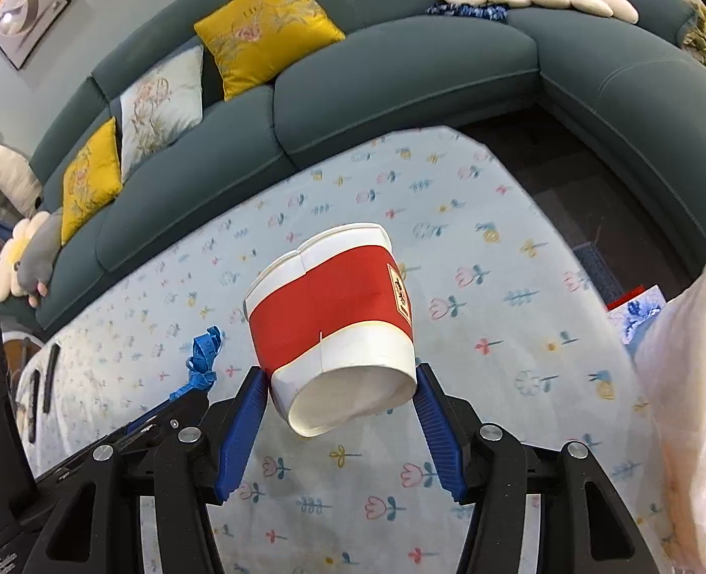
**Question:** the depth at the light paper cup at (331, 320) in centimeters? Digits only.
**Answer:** 11.3

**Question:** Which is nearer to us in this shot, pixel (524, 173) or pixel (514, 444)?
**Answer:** pixel (514, 444)

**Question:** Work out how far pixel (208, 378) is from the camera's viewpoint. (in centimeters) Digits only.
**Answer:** 19.5

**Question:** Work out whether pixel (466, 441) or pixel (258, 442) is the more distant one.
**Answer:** pixel (258, 442)

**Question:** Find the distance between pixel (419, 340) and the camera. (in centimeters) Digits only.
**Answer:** 19.8

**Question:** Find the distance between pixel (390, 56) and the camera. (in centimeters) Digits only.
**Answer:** 58.3

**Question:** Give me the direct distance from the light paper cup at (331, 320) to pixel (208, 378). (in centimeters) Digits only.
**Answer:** 13.3

